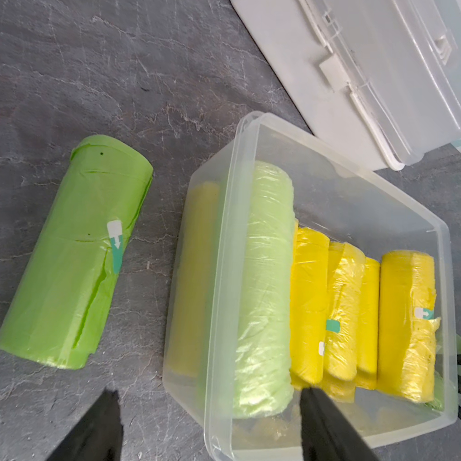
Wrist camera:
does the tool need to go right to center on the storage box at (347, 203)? Yes
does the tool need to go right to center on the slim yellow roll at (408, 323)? Yes
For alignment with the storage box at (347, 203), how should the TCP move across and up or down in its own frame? Right by 5.6 inches, down by 0.9 inches
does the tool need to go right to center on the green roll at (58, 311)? No
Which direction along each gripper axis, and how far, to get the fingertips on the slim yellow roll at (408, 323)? Right by 7.9 inches, down by 4.8 inches, forward by 6.8 inches
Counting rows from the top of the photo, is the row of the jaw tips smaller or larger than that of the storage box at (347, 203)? Larger
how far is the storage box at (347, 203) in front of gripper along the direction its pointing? 8.9 inches
